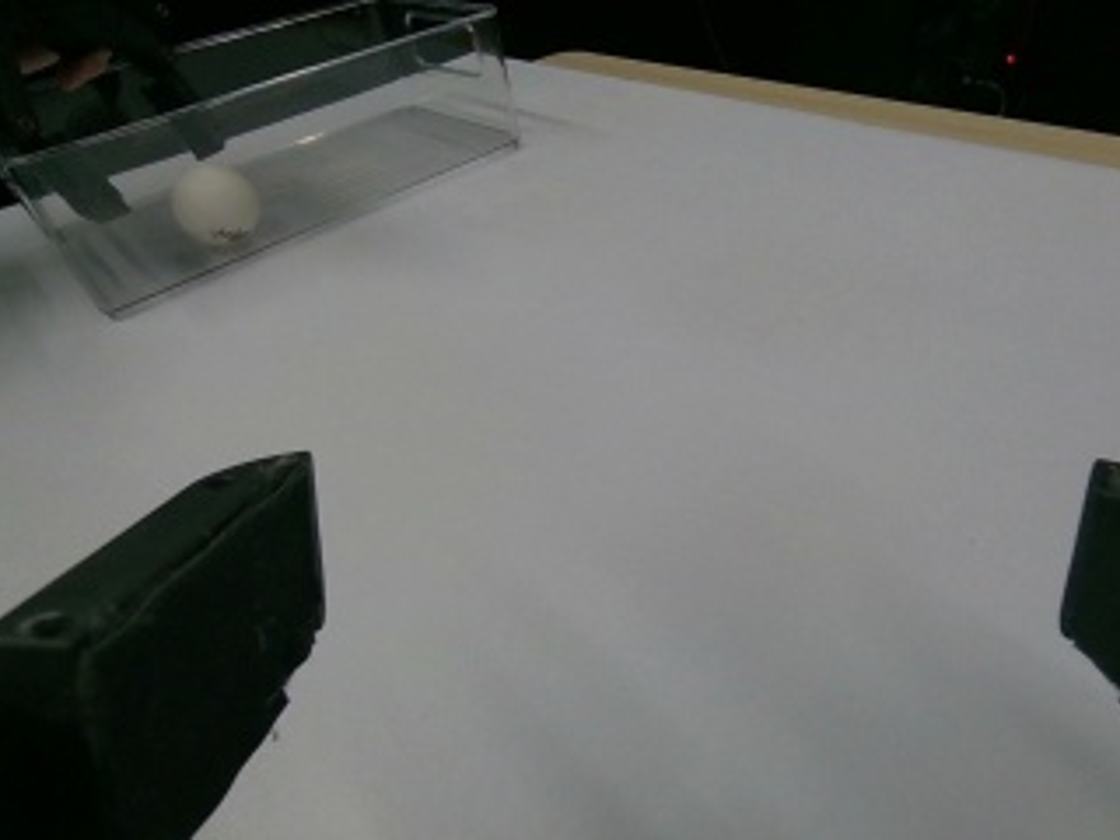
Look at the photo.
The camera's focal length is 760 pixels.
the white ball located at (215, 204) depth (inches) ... 15
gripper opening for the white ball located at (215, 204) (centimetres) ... 4
